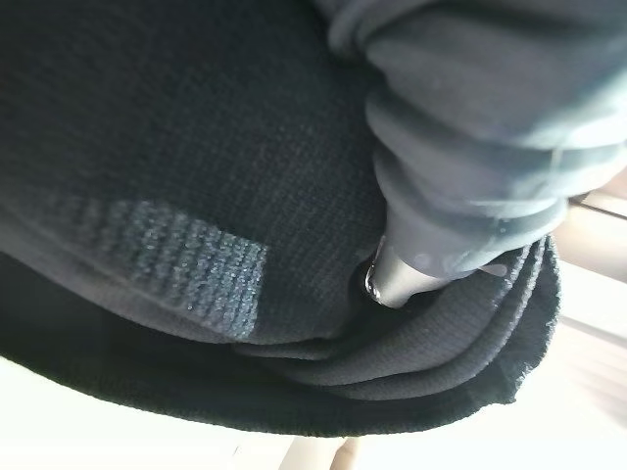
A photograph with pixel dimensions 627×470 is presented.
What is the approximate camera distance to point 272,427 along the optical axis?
91 millimetres

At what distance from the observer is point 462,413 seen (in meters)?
0.089

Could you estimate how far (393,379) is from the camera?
8.7 cm

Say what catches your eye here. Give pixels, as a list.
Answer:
- black garment [197,196]

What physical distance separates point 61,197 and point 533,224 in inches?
3.52

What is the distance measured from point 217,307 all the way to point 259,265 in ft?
0.041

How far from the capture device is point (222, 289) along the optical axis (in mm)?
65

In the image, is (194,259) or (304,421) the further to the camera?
(304,421)

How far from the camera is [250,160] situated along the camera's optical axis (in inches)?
2.34

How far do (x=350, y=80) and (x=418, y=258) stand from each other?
0.129 ft

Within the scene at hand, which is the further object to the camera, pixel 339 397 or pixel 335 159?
pixel 339 397

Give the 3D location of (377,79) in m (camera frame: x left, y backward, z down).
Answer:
(-0.011, -0.057, -0.033)

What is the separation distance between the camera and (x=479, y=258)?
0.064 metres

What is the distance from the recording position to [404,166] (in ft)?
0.198

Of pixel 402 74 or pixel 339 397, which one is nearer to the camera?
pixel 402 74

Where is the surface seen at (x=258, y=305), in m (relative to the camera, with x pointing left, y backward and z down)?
(0.014, -0.071, 0.013)

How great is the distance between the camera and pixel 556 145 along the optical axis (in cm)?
5.0
